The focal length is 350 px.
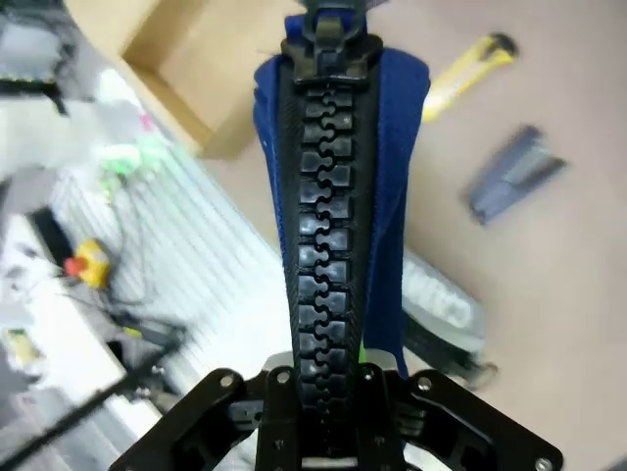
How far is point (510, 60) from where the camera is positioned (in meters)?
0.309

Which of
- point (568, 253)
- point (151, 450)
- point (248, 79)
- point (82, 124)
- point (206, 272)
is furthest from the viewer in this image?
point (206, 272)

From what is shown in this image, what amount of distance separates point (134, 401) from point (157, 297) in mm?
240

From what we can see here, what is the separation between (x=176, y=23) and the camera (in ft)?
1.219

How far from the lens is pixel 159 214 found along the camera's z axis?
650mm

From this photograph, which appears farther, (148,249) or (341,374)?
(148,249)

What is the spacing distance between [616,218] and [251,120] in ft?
1.398

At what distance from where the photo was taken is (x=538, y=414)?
36.8 cm

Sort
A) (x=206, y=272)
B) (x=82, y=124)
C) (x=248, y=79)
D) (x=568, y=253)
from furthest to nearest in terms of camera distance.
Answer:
(x=206, y=272) > (x=82, y=124) > (x=248, y=79) > (x=568, y=253)

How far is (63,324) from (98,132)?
0.466 meters

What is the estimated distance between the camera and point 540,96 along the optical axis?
1.011 feet

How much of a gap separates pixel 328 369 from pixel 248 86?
38.6 centimetres

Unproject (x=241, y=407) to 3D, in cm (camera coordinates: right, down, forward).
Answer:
(-2.4, 5.5, 10.9)

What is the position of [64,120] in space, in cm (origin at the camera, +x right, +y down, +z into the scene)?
(-39.9, -19.6, 44.8)

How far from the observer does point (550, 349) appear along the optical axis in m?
0.353

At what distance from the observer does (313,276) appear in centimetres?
9.0

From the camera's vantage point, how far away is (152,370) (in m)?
0.682

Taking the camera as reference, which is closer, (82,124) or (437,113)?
(437,113)

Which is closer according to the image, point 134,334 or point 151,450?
point 151,450

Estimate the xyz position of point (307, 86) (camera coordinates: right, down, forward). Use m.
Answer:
(-0.002, -0.040, 0.086)

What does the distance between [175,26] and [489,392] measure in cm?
61.3

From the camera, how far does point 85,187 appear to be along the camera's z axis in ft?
1.981

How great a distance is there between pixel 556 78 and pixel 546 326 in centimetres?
28.4
